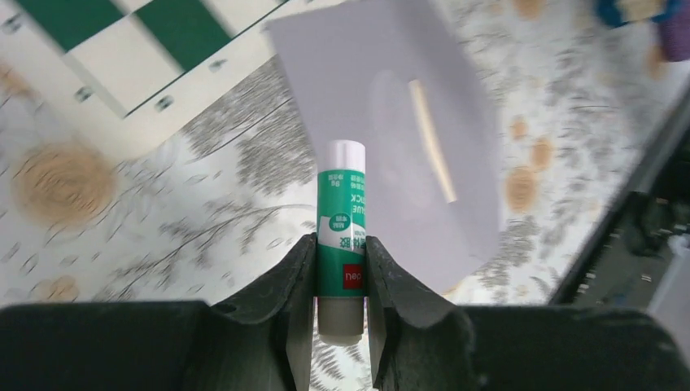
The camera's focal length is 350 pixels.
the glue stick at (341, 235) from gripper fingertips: 2.0 cm.
